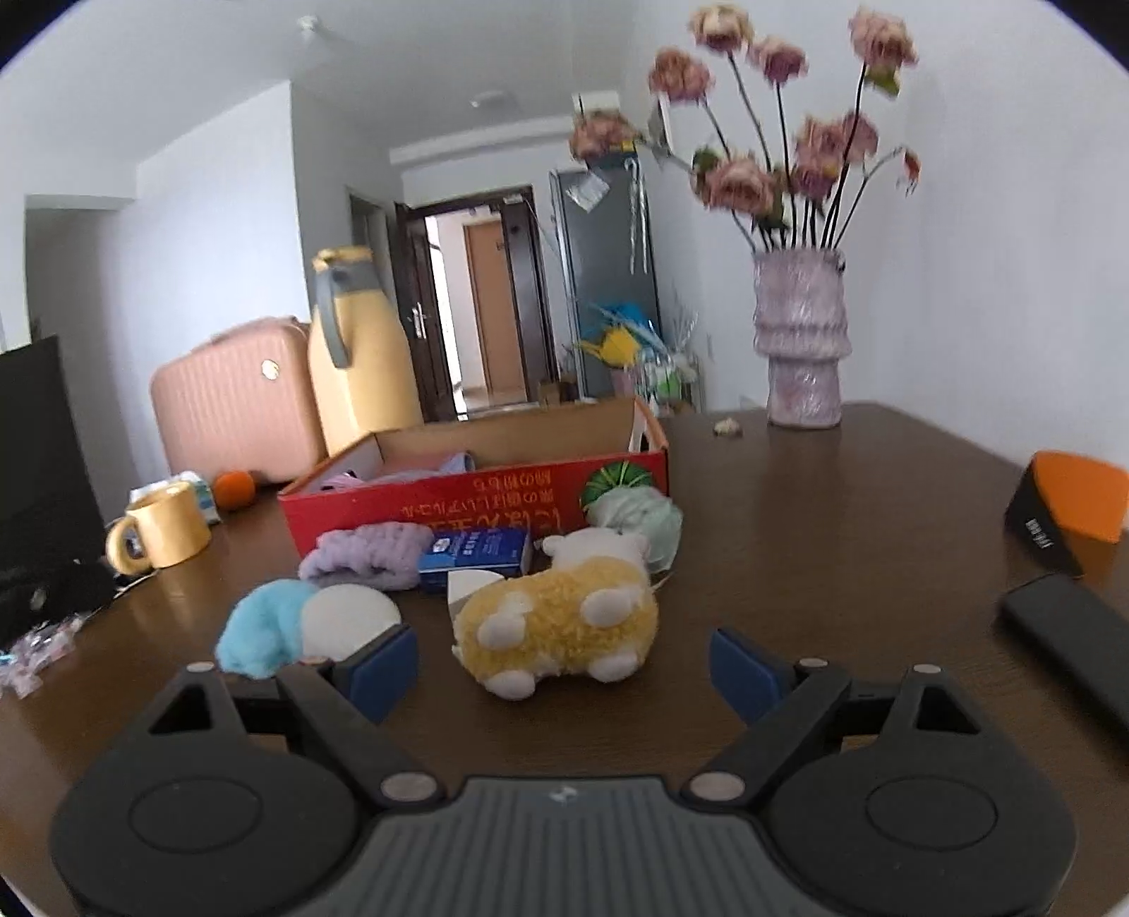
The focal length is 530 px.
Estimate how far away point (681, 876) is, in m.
0.04
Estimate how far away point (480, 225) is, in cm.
457.0
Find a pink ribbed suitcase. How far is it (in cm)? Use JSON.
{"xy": [233, 405], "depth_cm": 64.5}
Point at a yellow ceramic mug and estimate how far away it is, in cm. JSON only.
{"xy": [170, 527], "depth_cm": 47.2}
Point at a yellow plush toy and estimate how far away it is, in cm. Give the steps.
Position in the image: (586, 616)
Opposite edges: (455, 632), (653, 595)
Apparent span = √((653 - 455)² + (632 - 595)²) = 201 px
Real span ≈ 9.9 cm
Depth = focal length × real span / apparent span = 530 × 9.9 / 201 = 26.1 cm
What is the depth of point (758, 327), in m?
0.64
